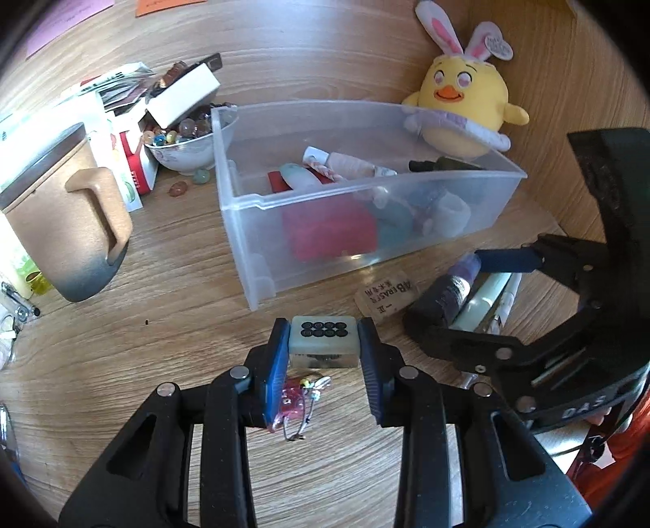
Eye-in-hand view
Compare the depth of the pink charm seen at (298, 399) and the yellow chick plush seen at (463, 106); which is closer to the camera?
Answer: the pink charm
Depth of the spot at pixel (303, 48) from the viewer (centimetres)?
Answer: about 23.5 centimetres
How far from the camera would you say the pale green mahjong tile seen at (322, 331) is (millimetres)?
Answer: about 113 millimetres
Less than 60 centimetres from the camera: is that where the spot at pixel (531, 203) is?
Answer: yes
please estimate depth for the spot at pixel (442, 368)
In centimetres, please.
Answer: about 12.6 centimetres
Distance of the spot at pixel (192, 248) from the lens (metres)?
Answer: about 0.170 metres
